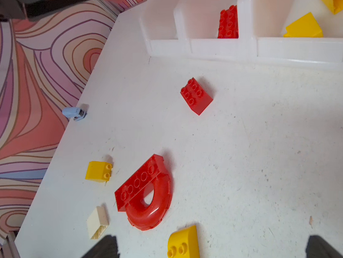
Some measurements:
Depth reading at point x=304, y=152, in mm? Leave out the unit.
194
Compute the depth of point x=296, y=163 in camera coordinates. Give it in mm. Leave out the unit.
196
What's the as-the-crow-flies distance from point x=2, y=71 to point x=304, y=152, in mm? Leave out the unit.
757
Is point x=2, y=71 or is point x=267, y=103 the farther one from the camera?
point x=2, y=71
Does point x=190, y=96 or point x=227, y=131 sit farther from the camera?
point x=190, y=96
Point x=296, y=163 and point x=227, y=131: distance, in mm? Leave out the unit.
100
